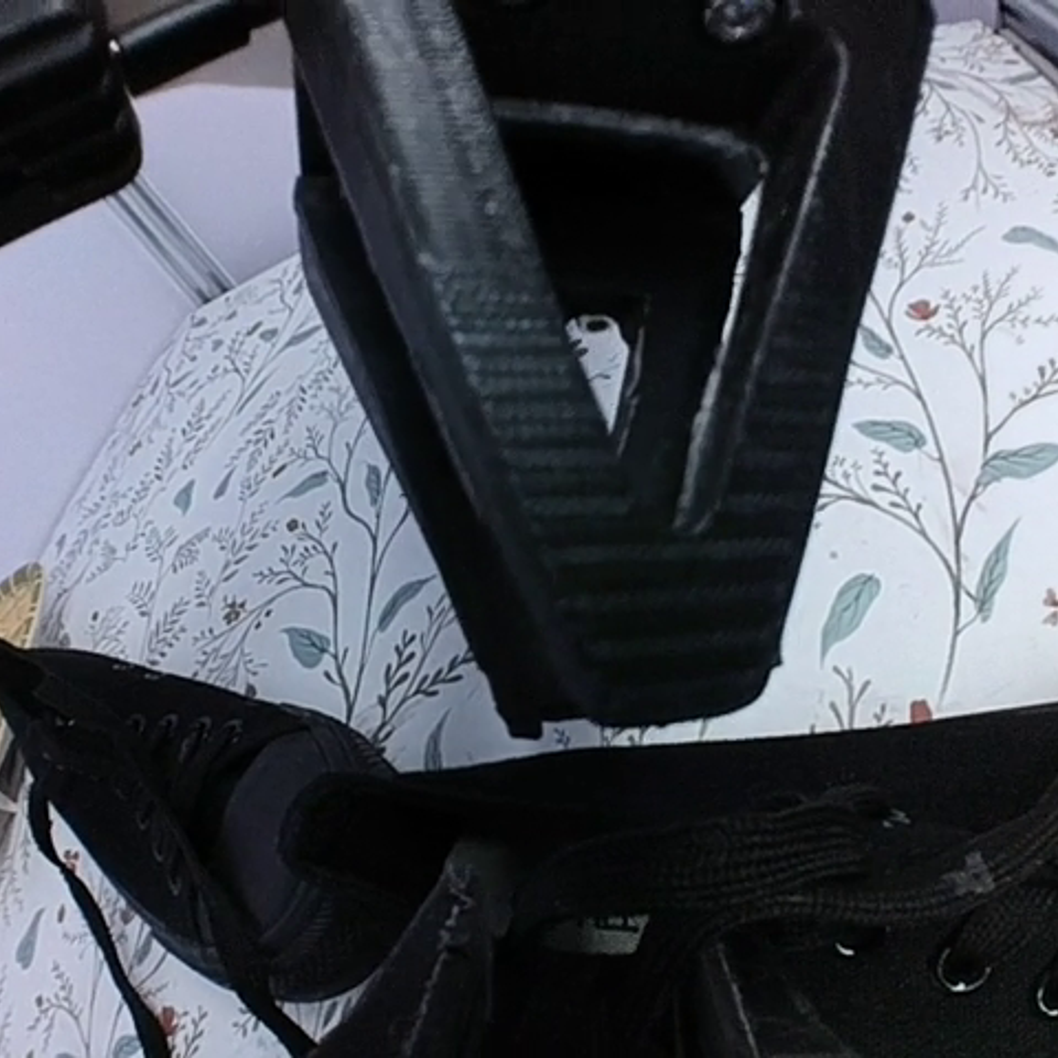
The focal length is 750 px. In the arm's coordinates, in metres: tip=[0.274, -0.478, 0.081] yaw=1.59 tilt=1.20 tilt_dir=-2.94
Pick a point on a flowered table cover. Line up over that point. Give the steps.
Flowered table cover: at (1054, 497)
Spot straight below the gripper: (582, 897)
Gap right in the image ≈ 0.105 m
Gap up in the image ≈ 0.096 m
Image right, in the arm's axes = (cos(yaw), sin(yaw)) = (cos(1.59), sin(1.59)) = (-0.019, 1.000)
Image up, in the arm's axes = (-sin(yaw), cos(yaw)) = (-1.000, -0.019)
Move = gap right × image right + gap up × image up = 0.105 × (-0.019, 1.000) + 0.096 × (-1.000, -0.019) = (-0.098, 0.103) m
New position = tip + move = (0.274, -0.478) + (-0.098, 0.103) = (0.176, -0.375) m
Length of the move = √((-0.098)² + 0.103²) = 0.142 m
Lined up already (within 0.02 m)? 0.142 ≥ 0.02, so no
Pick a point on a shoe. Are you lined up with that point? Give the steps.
Shoe: at (173, 772)
Spot straight below the gripper: (582, 897)
Gap right in the image ≈ -0.143 m
Gap up in the image ≈ 0.045 m
Image right, in the arm's axes = (cos(yaw), sin(yaw)) = (cos(1.59), sin(1.59)) = (-0.019, 1.000)
Image up, in the arm's axes = (-sin(yaw), cos(yaw)) = (-1.000, -0.019)
Move = gap right × image right + gap up × image up = -0.143 × (-0.019, 1.000) + 0.045 × (-1.000, -0.019) = (-0.042, -0.144) m
New position = tip + move = (0.274, -0.478) + (-0.042, -0.144) = (0.232, -0.622) m
Length of the move = √((-0.042)² + (-0.144)²) = 0.150 m
Lined up (within 0.02 m)? 0.150 ≥ 0.02, so no
